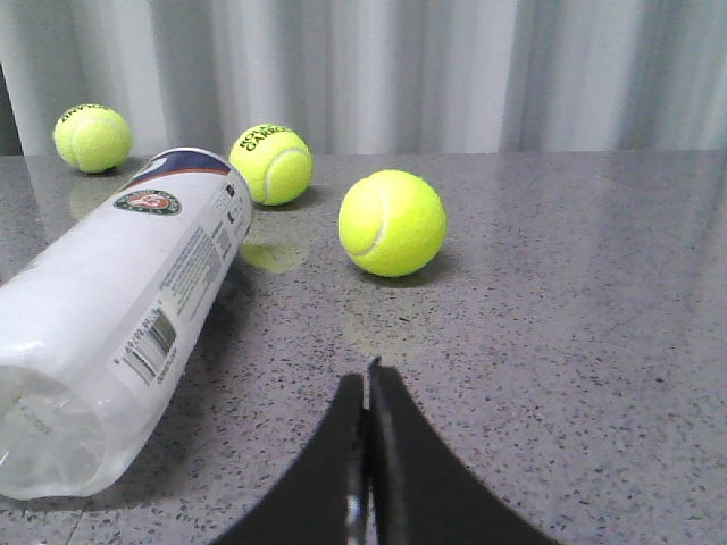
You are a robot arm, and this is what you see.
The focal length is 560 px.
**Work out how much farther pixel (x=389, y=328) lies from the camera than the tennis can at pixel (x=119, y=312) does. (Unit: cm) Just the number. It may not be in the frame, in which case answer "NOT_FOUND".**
10.2

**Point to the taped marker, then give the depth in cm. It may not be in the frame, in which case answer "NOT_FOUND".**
NOT_FOUND

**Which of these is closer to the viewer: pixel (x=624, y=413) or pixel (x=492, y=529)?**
pixel (x=492, y=529)

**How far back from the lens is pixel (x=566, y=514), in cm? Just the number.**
19.3

